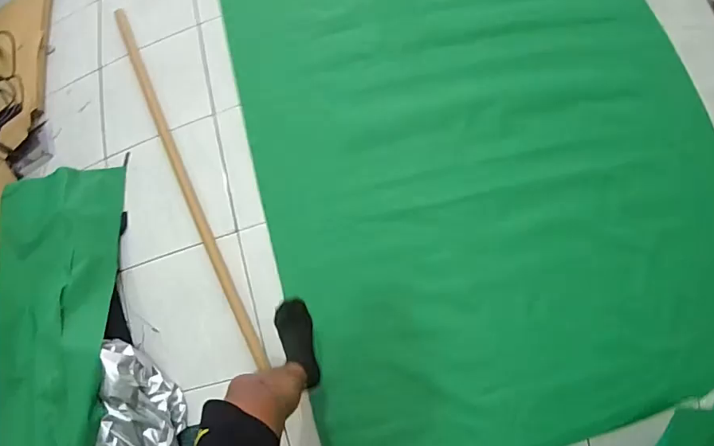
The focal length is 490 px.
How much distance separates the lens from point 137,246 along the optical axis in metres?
1.380

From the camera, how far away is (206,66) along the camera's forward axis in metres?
1.479

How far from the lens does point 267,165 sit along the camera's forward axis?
1.345m

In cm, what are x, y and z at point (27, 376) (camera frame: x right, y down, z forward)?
(-89.7, 37.8, 106.1)

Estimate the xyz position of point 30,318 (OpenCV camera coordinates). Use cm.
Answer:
(-91.0, 22.8, 113.0)

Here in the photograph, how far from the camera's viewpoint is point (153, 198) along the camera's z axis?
1406 millimetres

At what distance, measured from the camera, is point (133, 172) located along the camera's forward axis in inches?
56.73

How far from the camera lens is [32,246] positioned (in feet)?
4.048

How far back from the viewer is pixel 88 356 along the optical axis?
1.087 meters

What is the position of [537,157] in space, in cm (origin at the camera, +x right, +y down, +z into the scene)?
(49.7, -19.7, 129.6)

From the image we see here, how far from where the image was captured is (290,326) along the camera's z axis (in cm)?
118.4

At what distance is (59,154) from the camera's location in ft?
4.822

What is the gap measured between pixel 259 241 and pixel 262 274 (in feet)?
0.306
